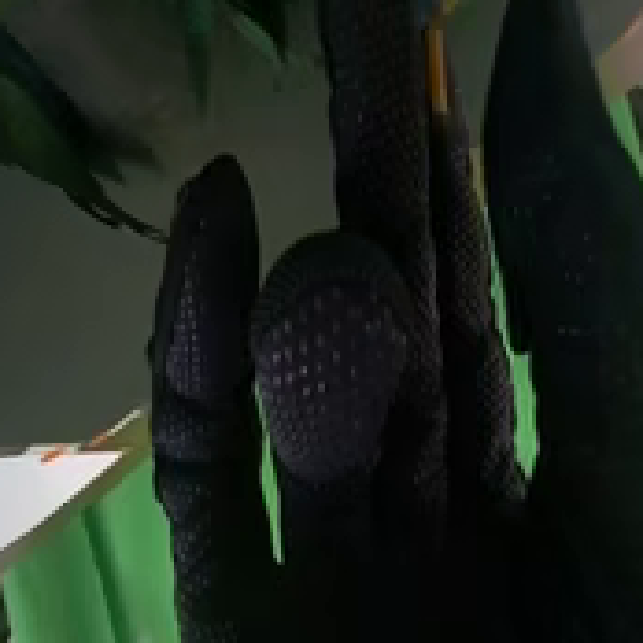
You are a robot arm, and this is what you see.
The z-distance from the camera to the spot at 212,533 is 9.8 centimetres.
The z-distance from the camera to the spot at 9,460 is 25.2 centimetres.
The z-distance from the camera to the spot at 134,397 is 27.3 centimetres.
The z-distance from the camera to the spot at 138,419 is 30.3 centimetres.
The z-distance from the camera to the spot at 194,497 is 9.9 centimetres.
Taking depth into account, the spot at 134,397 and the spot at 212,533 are 19.7 centimetres apart.
